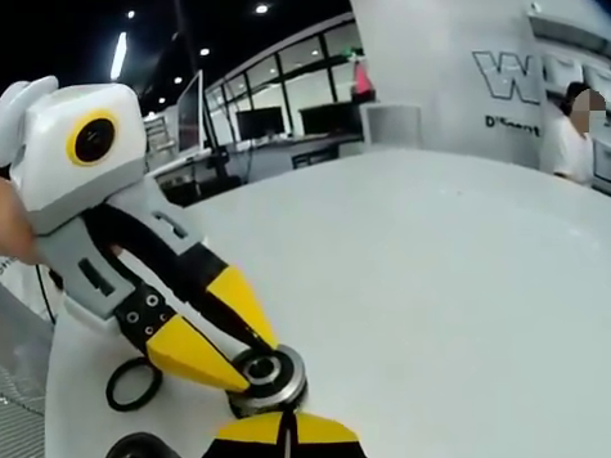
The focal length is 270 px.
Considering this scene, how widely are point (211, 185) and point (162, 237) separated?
264.2cm

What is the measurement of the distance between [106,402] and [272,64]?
14.142 feet

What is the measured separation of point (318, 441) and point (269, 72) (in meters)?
4.37

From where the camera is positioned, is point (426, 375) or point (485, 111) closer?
point (426, 375)

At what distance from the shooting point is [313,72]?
3254 mm

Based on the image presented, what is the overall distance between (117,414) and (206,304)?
0.10m

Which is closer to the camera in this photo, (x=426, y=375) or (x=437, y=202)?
(x=426, y=375)

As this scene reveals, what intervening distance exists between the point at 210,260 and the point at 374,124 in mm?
1782

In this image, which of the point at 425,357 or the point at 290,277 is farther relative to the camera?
the point at 290,277

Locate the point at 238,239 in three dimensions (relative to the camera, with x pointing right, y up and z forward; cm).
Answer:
(-8.5, -1.3, 33.9)

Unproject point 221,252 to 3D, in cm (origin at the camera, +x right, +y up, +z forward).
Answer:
(-9.8, -2.7, 31.0)

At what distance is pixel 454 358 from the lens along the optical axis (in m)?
0.13

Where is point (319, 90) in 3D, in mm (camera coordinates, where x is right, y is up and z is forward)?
(214, 1867, 3319)

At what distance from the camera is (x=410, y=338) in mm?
149

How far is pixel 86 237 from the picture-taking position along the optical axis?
10.2cm

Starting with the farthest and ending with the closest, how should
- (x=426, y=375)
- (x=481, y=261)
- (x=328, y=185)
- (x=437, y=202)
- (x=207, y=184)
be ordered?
1. (x=207, y=184)
2. (x=328, y=185)
3. (x=437, y=202)
4. (x=481, y=261)
5. (x=426, y=375)

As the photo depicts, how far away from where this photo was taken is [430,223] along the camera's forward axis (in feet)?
1.03

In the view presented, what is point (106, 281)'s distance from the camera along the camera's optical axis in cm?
9.8

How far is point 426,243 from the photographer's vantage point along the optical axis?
26.3 centimetres

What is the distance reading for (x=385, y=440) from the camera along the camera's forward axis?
0.297 feet

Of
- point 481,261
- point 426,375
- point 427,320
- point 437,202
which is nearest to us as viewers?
point 426,375

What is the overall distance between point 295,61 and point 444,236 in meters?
3.87

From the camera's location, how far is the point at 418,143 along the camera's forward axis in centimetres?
159.4
